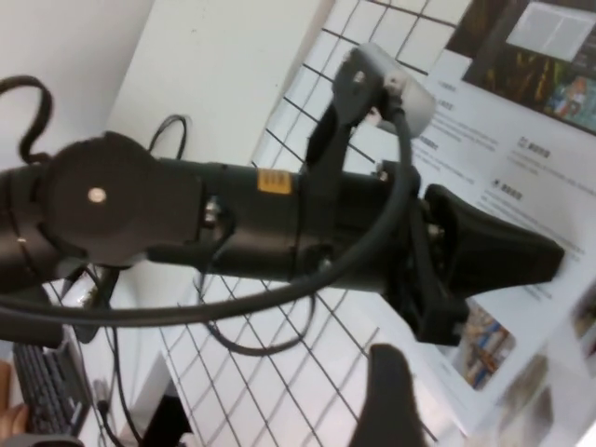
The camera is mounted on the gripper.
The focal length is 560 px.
<question>Tell me the distance from the camera to pixel (148, 16). Answer in m. Answer in JSON.</question>
<answer>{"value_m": 1.205}</answer>
<question>Let me know the depth of pixel (499, 374). Answer in m. Answer in JSON.</question>
<answer>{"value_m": 0.323}</answer>
<question>Tell me how far into the scene pixel (471, 152) sits, measured from the camera. Answer in m. Answer in JSON.</question>
<answer>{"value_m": 0.379}</answer>
<question>Depth check: is pixel (370, 218) in front of pixel (140, 304) from the camera's point of view? Answer in JSON.</question>
<answer>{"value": true}</answer>
<question>How long would a straight line from pixel (114, 253) to pixel (246, 115) be? Answer in m. Answer in JSON.</question>
<answer>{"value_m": 0.499}</answer>
<question>Give an estimate of the distance between pixel (499, 374) and pixel (148, 16). Answer in m. Answer in JSON.</question>
<answer>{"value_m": 1.120}</answer>
